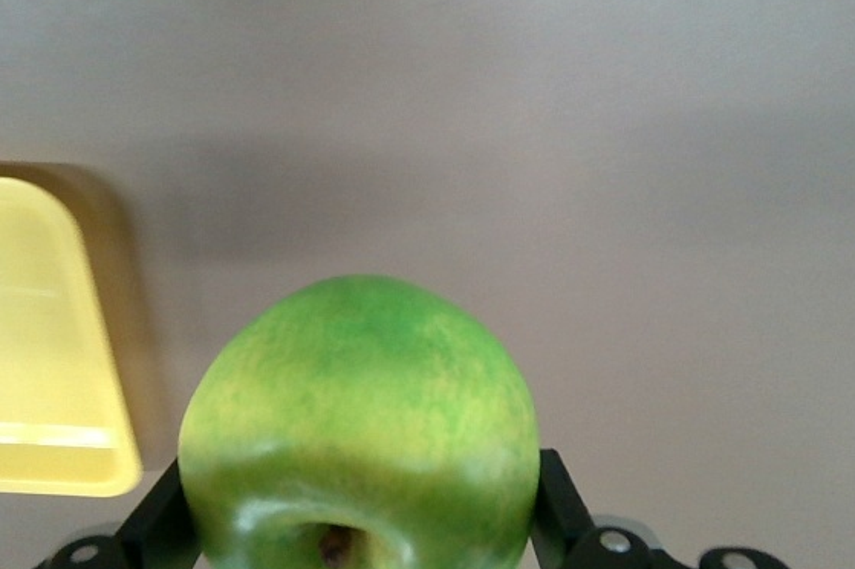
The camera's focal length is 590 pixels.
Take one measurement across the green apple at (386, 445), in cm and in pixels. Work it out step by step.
Actual size ≈ 7.6 cm
Edge pixels: (179, 445), (539, 445)
Apparent size = 539 − 179 = 360 px
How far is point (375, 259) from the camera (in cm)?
38.3
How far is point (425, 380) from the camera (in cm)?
11.5
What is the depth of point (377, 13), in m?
0.313
